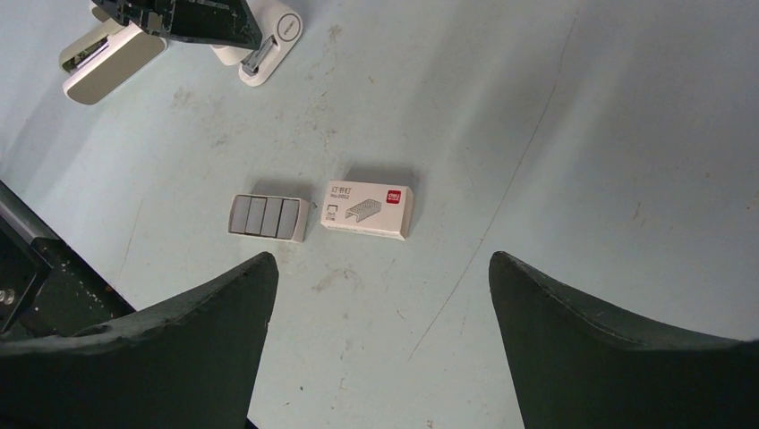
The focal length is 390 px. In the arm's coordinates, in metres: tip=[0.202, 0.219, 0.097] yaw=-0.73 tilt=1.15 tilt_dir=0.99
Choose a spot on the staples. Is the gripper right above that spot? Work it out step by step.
Staples: pixel (269, 217)
Going straight down, the gripper lands at: (433, 279)
Offset right in the picture ≈ -0.108 m
Offset up in the picture ≈ 0.044 m
Picture right, in the arm's axes = (cos(yaw), sin(yaw)) = (cos(-0.73), sin(-0.73)) = (0.745, -0.667)
Picture up, in the arm's axes = (-sin(yaw), cos(yaw)) = (0.667, 0.745)
Move = offset right · picture right + offset up · picture up = -0.108 · (0.745, -0.667) + 0.044 · (0.667, 0.745) = (-0.051, 0.105) m
New position = tip + move = (0.202, 0.219) + (-0.051, 0.105) = (0.151, 0.324) m
Length of the move = √((-0.051)² + 0.105²) = 0.117 m
Lined up (within 0.02 m)? 0.117 ≥ 0.02, so no
